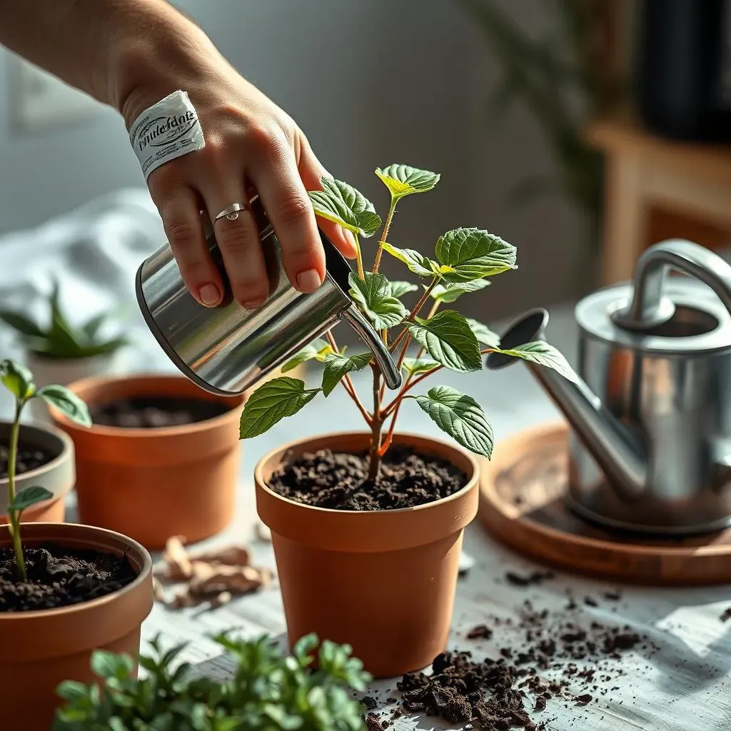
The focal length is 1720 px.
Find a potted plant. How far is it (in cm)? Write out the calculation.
Pixel: (379, 472)
Edges: (365, 666), (430, 173)
Span in the image = √((430 - 365)² + (666 - 173)²) = 497 px
Actual span ≈ 25.6 cm
Depth = focal length · actual span / span in the image = 1720 · 25.6 / 497 = 88.6 cm
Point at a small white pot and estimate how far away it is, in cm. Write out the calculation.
Pixel: (66, 374)
Edges: (36, 385), (118, 354)
Span in the image = √((118 - 36)² + (385 - 354)²) = 88 px
Actual span ≈ 6.3 cm
Depth = focal length · actual span / span in the image = 1720 · 6.3 / 88 = 123.1 cm
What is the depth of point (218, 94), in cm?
90.1
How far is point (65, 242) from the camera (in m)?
1.59
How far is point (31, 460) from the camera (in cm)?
99.6
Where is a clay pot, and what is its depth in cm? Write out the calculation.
Pixel: (370, 560)
Edges: (285, 447), (436, 652)
Span in the image = √((436 - 285)² + (652 - 447)²) = 255 px
Actual span ≈ 13.2 cm
Depth = focal length · actual span / span in the image = 1720 · 13.2 / 255 = 89.0 cm
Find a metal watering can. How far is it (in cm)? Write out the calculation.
Pixel: (243, 331)
Edges: (143, 313), (368, 323)
Span in the image = √((368 - 143)² + (323 - 313)²) = 225 px
Actual span ≈ 11.3 cm
Depth = focal length · actual span / span in the image = 1720 · 11.3 / 225 = 86.4 cm
